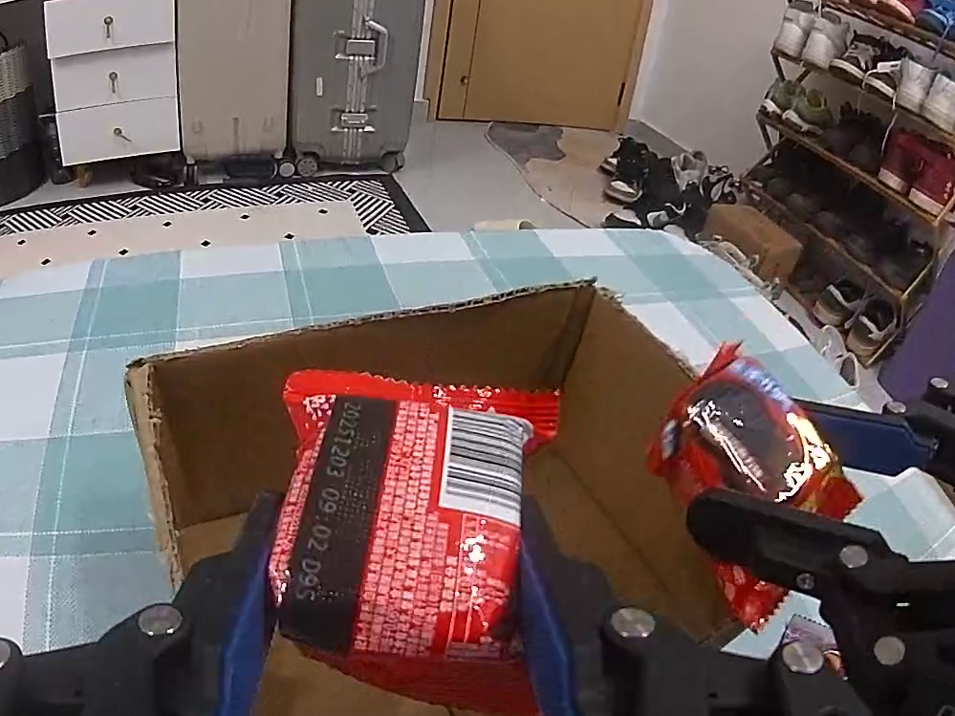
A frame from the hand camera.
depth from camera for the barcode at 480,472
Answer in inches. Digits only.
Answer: 4.6
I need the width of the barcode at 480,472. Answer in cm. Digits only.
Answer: 1.6
